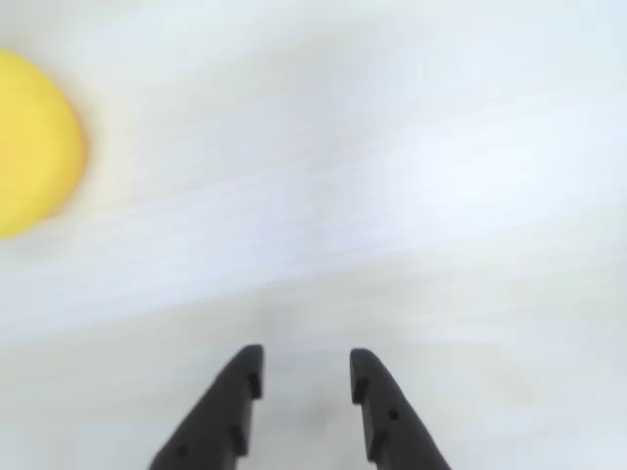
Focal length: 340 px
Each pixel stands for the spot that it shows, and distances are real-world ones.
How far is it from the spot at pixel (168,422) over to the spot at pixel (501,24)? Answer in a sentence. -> The vector from the spot at pixel (168,422) to the spot at pixel (501,24) has a length of 21.5 cm.
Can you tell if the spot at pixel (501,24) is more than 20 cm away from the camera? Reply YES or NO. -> NO
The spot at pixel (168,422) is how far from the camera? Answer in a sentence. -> The camera depth at the spot at pixel (168,422) is 15.2 cm.
